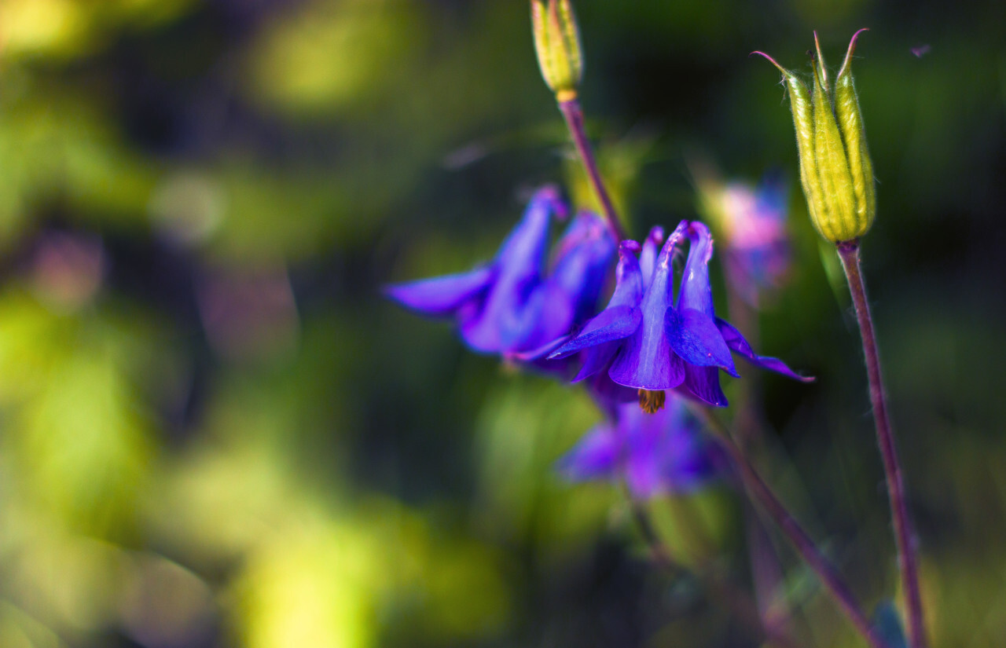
how far away is the purple columbine flower seen at 664,327 from the camera in this shot
(in inches) Leave out the unit. 5.7
The purple columbine flower seen at 664,327 width (inches)? Leave out the unit. 1.4
The columbine flower petal seen at 651,334: how long (inches)? Leave out the unit. 1.1
